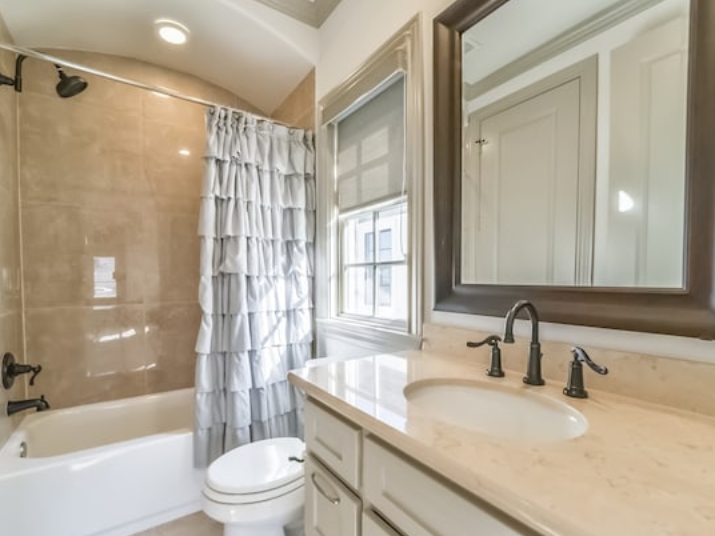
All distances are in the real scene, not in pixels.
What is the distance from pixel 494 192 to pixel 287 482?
4.15 ft

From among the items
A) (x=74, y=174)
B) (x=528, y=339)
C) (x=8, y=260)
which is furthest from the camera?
(x=74, y=174)

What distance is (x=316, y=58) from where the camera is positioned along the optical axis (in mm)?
1968

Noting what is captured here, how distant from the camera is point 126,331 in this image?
2039 mm

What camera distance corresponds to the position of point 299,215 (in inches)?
75.3

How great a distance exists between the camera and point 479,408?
93 cm

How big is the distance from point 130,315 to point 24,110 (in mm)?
1273

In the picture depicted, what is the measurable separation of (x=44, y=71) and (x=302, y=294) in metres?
1.93

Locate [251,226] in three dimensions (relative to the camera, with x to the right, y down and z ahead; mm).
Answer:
(-555, -218, 1712)

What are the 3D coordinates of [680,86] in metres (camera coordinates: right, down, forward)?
(0.68, -0.39, 0.76)

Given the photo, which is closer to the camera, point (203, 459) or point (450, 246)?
point (450, 246)

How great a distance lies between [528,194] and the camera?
3.50ft

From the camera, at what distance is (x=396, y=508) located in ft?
2.11

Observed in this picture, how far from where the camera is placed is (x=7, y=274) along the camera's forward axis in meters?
1.54

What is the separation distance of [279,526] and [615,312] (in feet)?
4.29

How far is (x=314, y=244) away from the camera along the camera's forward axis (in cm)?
200

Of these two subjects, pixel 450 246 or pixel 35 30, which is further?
pixel 35 30

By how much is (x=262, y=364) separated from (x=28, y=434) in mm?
1240

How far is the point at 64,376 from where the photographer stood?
1857 millimetres

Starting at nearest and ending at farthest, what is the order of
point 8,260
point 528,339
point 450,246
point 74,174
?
1. point 528,339
2. point 450,246
3. point 8,260
4. point 74,174

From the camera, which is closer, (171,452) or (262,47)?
(171,452)

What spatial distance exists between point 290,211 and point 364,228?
1.50 ft

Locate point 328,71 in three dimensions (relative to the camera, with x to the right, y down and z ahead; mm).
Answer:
(-169, -1103, 1894)
